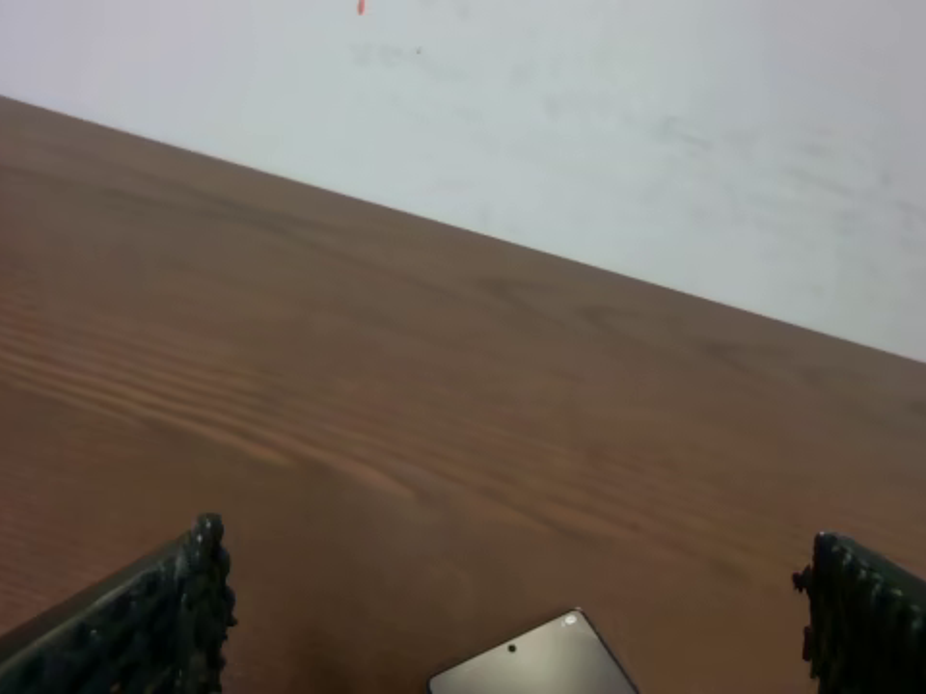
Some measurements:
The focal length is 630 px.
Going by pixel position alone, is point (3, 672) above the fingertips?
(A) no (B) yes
(A) no
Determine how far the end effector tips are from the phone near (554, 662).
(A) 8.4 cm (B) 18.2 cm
(B) 18.2 cm
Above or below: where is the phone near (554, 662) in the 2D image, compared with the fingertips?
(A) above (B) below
(B) below
